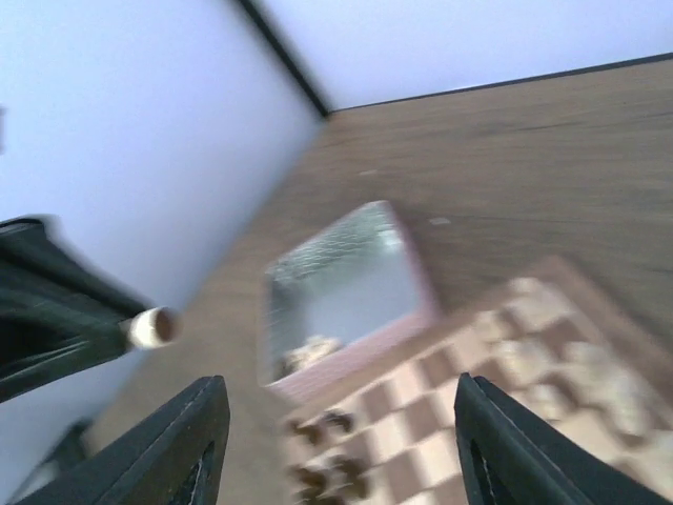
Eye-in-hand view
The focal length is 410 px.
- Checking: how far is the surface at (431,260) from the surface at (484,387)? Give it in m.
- 0.364 m
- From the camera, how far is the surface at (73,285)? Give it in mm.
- 174 mm
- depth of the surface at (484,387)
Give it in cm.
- 8.2 cm
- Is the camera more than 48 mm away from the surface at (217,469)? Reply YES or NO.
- YES
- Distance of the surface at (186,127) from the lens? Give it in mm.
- 709 mm
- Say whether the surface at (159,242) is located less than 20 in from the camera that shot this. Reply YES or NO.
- NO
